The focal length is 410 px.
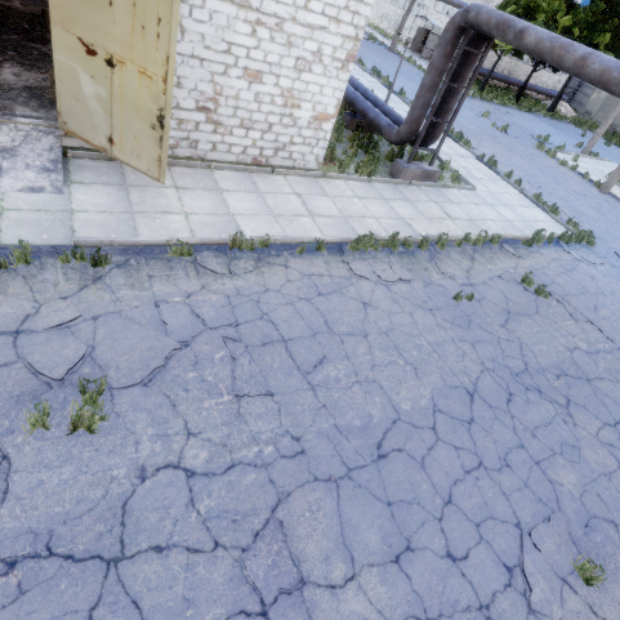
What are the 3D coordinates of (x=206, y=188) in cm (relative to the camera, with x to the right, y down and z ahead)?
(-239, -288, 975)

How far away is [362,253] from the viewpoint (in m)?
9.61

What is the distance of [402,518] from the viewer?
549cm

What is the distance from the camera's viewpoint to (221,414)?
19.2 ft

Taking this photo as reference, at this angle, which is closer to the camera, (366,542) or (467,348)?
(366,542)

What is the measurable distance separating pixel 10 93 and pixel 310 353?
9217mm

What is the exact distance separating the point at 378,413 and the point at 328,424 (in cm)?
89

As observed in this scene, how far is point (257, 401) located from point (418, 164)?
35.0 feet

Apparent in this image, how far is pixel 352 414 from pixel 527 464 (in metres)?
3.01

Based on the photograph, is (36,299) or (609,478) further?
(609,478)

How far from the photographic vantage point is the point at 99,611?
13.8 ft

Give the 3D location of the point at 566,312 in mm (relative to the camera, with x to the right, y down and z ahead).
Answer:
(6821, 62, 10407)

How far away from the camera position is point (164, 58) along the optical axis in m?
7.01

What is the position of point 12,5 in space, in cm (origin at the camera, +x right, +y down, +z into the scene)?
(-958, -988, 1346)

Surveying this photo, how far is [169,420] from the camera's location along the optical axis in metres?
5.61

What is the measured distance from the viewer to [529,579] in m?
5.31

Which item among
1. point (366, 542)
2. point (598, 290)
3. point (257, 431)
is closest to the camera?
point (366, 542)

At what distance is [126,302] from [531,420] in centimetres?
720

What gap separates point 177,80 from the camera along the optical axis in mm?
9110

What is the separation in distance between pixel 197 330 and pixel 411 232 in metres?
6.82

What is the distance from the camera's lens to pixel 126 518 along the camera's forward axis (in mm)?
4753

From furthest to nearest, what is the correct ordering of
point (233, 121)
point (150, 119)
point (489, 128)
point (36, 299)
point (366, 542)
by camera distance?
point (489, 128) → point (233, 121) → point (150, 119) → point (36, 299) → point (366, 542)

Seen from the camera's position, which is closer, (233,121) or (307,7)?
(307,7)
